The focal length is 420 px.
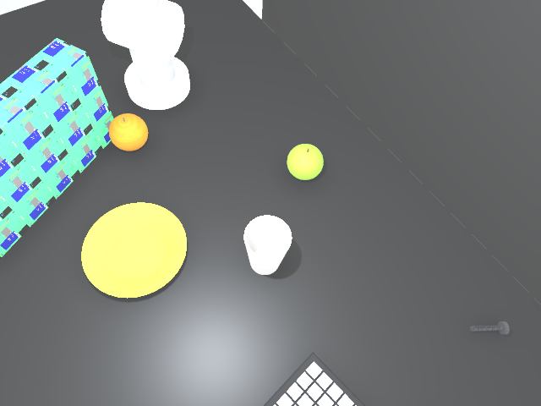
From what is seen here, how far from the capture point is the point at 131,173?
0.73 metres

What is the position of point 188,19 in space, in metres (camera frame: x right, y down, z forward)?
(-0.181, -0.403, 0.925)

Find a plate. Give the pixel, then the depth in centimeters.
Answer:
(133,249), 65.5 centimeters

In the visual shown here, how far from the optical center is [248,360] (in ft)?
1.94

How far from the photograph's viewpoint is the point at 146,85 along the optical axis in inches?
30.48

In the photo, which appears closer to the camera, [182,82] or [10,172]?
[10,172]

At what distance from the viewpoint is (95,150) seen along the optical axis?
0.73 metres

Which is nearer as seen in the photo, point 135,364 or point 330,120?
point 135,364

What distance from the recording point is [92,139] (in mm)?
707

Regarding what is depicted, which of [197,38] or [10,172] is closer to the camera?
[10,172]

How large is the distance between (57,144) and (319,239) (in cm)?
43.3

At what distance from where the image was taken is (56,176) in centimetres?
66.7

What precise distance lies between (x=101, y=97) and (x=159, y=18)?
15.7 centimetres

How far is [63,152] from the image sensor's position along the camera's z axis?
0.66 metres

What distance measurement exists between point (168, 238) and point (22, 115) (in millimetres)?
263

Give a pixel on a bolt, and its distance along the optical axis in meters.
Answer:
(500, 327), 0.621 meters

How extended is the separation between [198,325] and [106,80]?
1.698ft

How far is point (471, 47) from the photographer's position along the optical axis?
795 mm

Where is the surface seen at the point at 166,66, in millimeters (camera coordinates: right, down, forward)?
(-186, -243, 748)

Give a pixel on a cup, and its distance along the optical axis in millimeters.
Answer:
[266, 243], 657 millimeters
